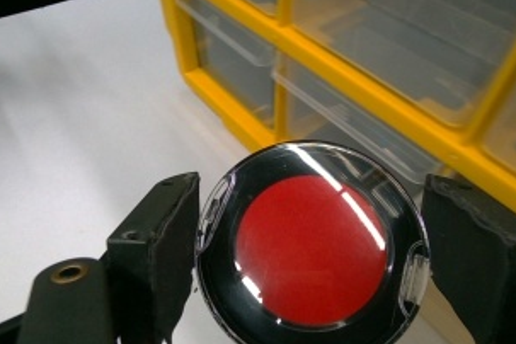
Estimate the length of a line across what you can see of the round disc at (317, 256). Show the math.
Physical size ≈ 5.2 cm
Endpoints: (196, 256), (428, 256)
Size in the image = 428 - 196 = 232 px
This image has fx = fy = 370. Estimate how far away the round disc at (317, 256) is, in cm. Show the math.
Distance from the camera = focal length × physical size / size in the image = 370 × 5.2 / 232 = 8.3 cm
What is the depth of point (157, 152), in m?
0.315
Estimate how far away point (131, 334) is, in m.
0.069
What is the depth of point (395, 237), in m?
0.084
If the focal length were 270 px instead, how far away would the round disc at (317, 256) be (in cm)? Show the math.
Distance from the camera = focal length × physical size / size in the image = 270 × 5.2 / 232 = 6.1 cm
